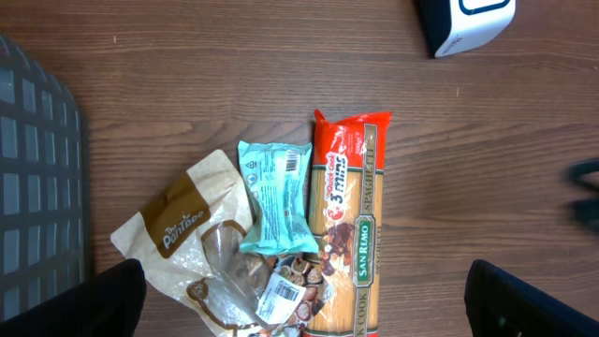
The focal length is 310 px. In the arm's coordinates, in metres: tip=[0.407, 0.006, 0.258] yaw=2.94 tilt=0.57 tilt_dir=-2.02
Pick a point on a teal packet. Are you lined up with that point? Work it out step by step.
Teal packet: at (273, 163)
Where the gripper would land: (265, 222)
Gap right in the image ≈ 0.008 m
Gap up in the image ≈ 0.064 m
Image right, in the arm's axes = (cos(yaw), sin(yaw)) = (cos(2.94), sin(2.94)) = (-0.980, 0.200)
Image up, in the arm's axes = (-sin(yaw), cos(yaw)) = (-0.200, -0.980)
Move = gap right * image right + gap up * image up = 0.008 * (-0.980, 0.200) + 0.064 * (-0.200, -0.980) = (-0.021, -0.061) m
Goal = tip + move = (0.407, 0.006) + (-0.021, -0.061) = (0.386, -0.055) m
Length of the move = sqrt((-0.021)^2 + (-0.061)^2) = 0.065 m
Lined up (within 0.02 m)? 0.065 >= 0.02, so no
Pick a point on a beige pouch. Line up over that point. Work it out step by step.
Beige pouch: at (182, 235)
Where the gripper would land: (265, 222)
Gap right in the image ≈ -0.084 m
Gap up in the image ≈ -0.014 m
Image right, in the arm's axes = (cos(yaw), sin(yaw)) = (cos(2.94), sin(2.94)) = (-0.980, 0.200)
Image up, in the arm's axes = (-sin(yaw), cos(yaw)) = (-0.200, -0.980)
Move = gap right * image right + gap up * image up = -0.084 * (-0.980, 0.200) + (-0.014) * (-0.200, -0.980) = (0.085, -0.003) m
Goal = tip + move = (0.407, 0.006) + (0.085, -0.003) = (0.492, 0.003) m
Length of the move = sqrt(0.085^2 + (-0.003)^2) = 0.085 m
Lined up already (within 0.02 m)? 0.085 >= 0.02, so no
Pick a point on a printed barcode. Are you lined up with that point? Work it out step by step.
Printed barcode: at (285, 291)
Where the gripper would land: (265, 222)
Gap right in the image ≈ 0.022 m
Gap up in the image ≈ -0.069 m
Image right, in the arm's axes = (cos(yaw), sin(yaw)) = (cos(2.94), sin(2.94)) = (-0.980, 0.200)
Image up, in the arm's axes = (-sin(yaw), cos(yaw)) = (-0.200, -0.980)
Move = gap right * image right + gap up * image up = 0.022 * (-0.980, 0.200) + (-0.069) * (-0.200, -0.980) = (-0.008, 0.072) m
Goal = tip + move = (0.407, 0.006) + (-0.008, 0.072) = (0.399, 0.078) m
Length of the move = sqrt((-0.008)^2 + 0.072^2) = 0.072 m
Lined up (within 0.02 m)? 0.072 >= 0.02, so no
